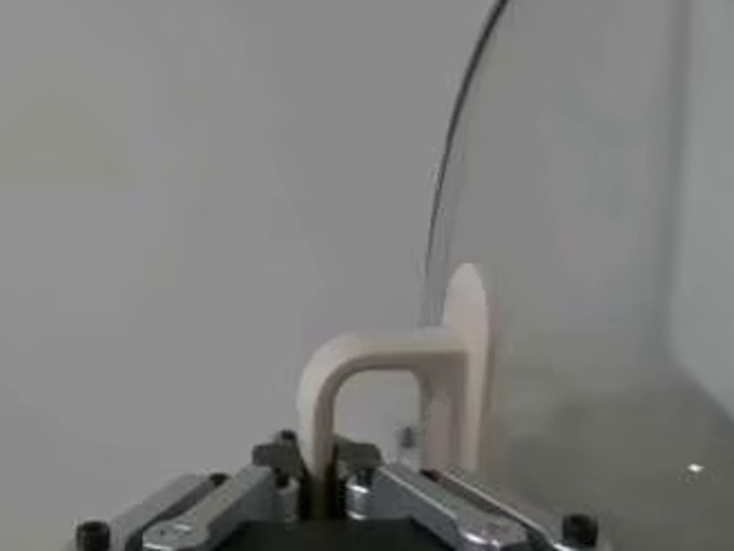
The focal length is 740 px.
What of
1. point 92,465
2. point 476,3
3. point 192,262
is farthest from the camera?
point 92,465

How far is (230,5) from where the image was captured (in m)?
0.56

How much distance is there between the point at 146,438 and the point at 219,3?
38.4 cm

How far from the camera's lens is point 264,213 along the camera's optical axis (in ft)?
1.97

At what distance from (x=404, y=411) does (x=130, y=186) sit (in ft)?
1.00

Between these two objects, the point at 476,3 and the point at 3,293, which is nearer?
the point at 476,3

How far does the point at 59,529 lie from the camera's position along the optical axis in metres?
0.68

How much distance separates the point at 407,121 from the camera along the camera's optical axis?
0.58 m

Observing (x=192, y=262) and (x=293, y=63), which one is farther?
(x=192, y=262)

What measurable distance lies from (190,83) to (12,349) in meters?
0.29

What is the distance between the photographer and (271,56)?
567mm

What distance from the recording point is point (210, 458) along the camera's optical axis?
665 millimetres

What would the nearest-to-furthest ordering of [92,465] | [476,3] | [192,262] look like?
[476,3] < [192,262] < [92,465]

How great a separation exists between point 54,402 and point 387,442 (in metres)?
0.31

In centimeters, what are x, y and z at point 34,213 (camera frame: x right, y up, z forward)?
(-28.3, 5.3, 59.5)

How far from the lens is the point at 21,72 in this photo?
0.56 metres

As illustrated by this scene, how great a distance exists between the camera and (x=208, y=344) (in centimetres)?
63.3

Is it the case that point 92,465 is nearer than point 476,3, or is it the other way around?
point 476,3

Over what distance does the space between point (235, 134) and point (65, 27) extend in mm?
157

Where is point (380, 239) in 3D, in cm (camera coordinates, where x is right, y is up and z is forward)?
(0.8, 2.9, 61.1)

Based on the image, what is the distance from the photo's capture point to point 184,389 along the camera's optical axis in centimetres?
64.4

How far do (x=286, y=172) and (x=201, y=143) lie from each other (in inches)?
2.85

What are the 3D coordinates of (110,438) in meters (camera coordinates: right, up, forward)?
(-0.239, -0.151, 0.657)
